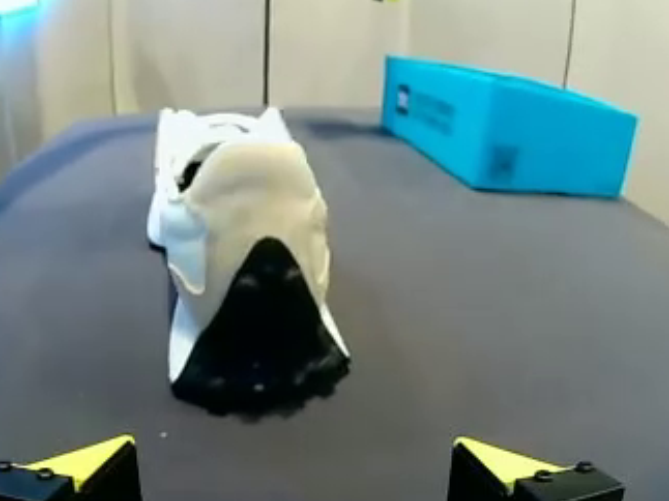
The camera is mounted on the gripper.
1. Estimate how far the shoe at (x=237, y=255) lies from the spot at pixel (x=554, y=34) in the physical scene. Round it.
7 feet
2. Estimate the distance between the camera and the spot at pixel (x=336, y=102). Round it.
6 feet
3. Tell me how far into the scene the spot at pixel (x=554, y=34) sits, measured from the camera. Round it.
6 feet
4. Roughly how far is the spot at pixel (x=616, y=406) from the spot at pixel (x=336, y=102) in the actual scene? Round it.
6 feet
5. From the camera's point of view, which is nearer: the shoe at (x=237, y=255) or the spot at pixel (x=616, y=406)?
the shoe at (x=237, y=255)
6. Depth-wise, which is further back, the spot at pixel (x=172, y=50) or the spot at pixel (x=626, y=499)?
the spot at pixel (x=172, y=50)
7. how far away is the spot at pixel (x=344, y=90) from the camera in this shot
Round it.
6 feet
